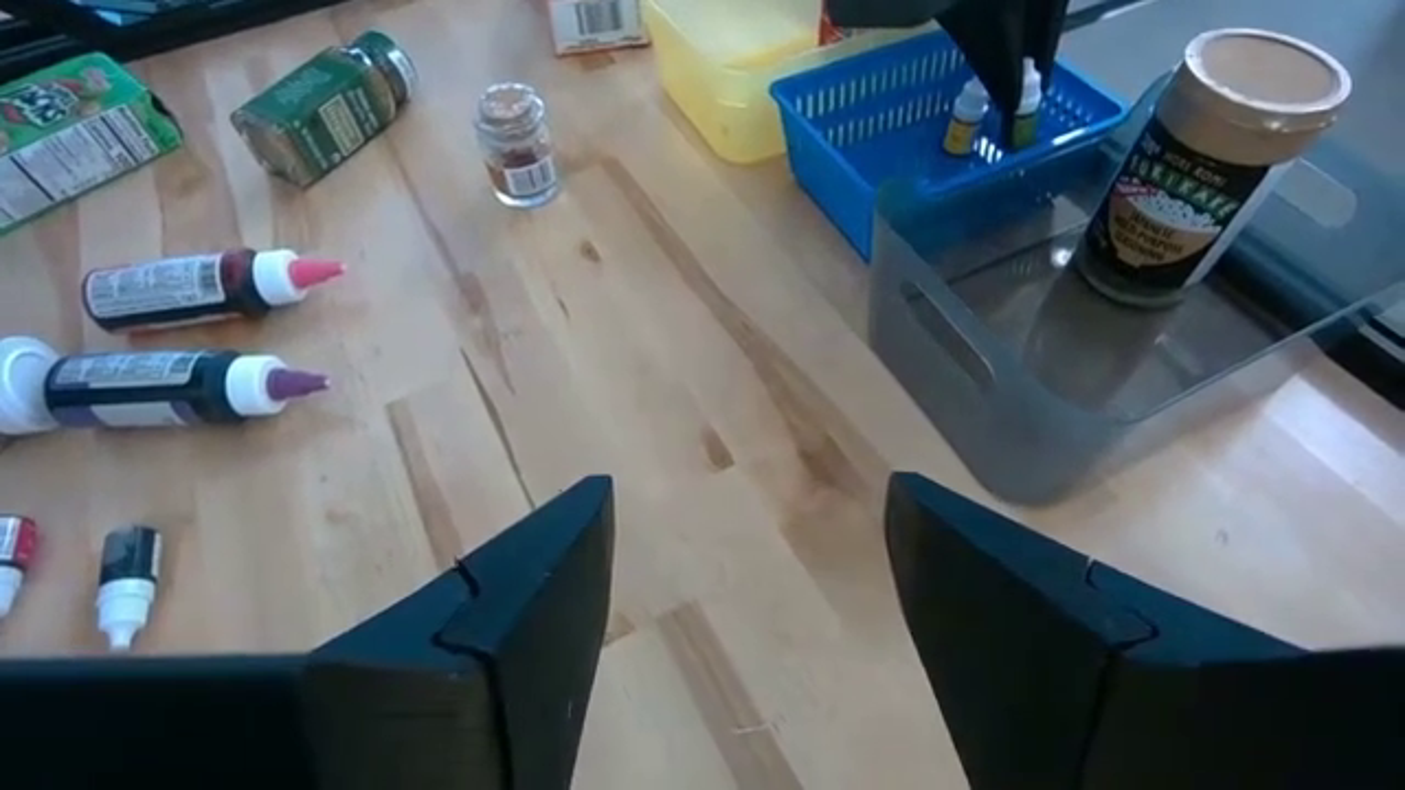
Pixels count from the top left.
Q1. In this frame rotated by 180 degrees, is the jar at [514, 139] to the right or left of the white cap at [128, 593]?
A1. Left

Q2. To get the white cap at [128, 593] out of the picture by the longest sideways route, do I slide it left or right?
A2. Right

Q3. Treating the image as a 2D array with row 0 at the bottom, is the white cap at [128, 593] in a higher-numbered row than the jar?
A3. No

